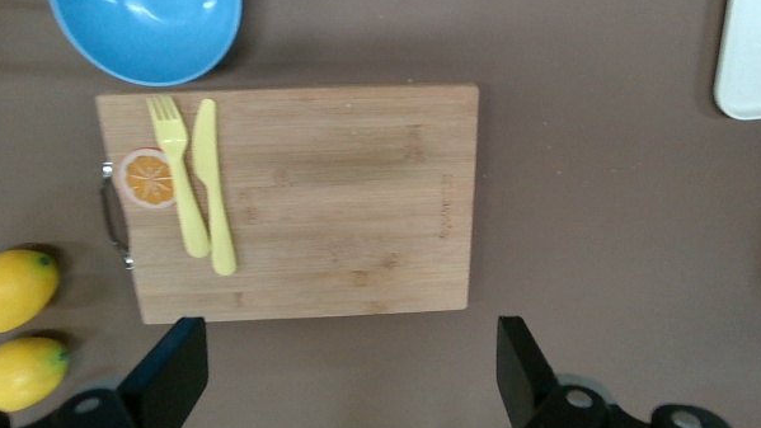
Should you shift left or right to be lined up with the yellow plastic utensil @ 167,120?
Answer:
left
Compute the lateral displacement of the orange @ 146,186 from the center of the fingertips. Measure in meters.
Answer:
left by 0.203 m
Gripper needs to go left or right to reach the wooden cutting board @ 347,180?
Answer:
left
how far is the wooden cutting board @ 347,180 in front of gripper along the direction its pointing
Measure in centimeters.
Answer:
around 29.2 cm
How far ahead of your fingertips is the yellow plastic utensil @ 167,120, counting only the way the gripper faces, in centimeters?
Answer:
around 26.2 cm
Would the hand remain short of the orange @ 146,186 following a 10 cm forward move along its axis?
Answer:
yes
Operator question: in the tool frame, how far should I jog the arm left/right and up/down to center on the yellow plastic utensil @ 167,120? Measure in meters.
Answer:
left by 0.176 m / up by 0.058 m
